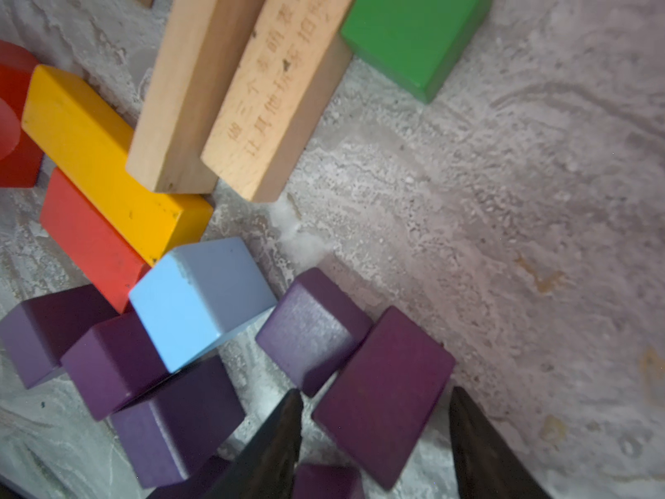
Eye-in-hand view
[request] The purple brick at column 375, row 408 doesn't move. Which way, right or left, does the light blue block at column 203, row 293 need to travel in the image to reach it?
[reply] right
[request] The purple brick at column 375, row 408 stays where it is. Does the green block at column 411, row 37 need to move up or down in the image to get there?
[reply] down
[request] In the camera view, which way is the green block at column 411, row 37 from the light blue block at column 203, row 293: left or right?
[reply] right
[request] The green block at column 411, row 37 won't move. To reach it, does the light blue block at column 203, row 293 go up or down in the image?
[reply] up
